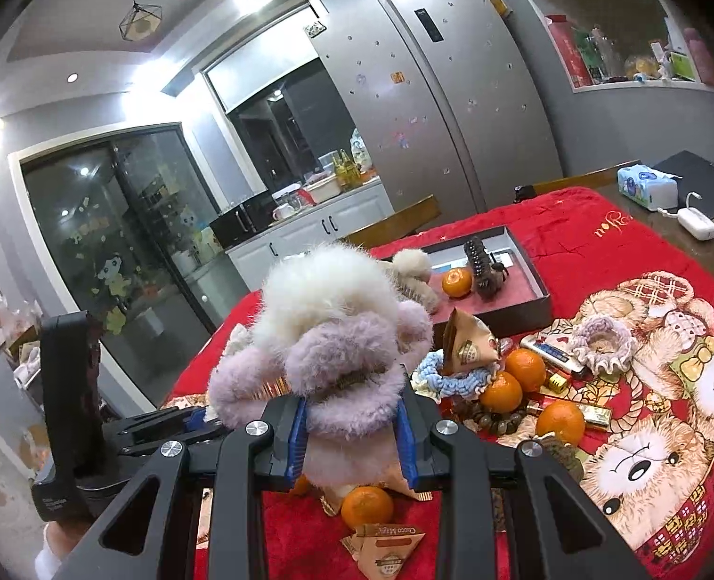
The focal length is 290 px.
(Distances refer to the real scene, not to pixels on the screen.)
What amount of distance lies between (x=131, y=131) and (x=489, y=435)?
2484mm

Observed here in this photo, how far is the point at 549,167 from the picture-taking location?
1082 millimetres

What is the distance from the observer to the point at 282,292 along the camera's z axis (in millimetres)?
95

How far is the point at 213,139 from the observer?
6.678 feet

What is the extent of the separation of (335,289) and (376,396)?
0.123 feet

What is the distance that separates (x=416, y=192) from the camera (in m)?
1.30

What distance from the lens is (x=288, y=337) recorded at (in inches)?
3.72

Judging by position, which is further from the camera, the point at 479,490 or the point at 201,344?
the point at 201,344

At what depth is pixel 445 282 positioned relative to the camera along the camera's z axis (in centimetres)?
36.8

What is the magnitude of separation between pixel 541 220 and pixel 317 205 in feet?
5.23

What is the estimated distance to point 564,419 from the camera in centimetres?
14.5

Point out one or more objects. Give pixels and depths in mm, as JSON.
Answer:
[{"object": "lilac-and-white fluffy clip", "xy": [338, 356], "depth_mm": 89}]

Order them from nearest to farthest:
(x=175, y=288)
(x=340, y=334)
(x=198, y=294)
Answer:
(x=340, y=334) → (x=175, y=288) → (x=198, y=294)

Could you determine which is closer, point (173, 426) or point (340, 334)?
point (340, 334)

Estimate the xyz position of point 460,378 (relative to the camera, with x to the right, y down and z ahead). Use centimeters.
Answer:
(8.1, 6.9, 21.0)

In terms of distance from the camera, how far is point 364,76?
1.06m

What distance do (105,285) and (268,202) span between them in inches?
53.38

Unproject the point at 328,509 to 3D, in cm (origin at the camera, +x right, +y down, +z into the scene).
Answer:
(-2.3, 18.0, 18.9)
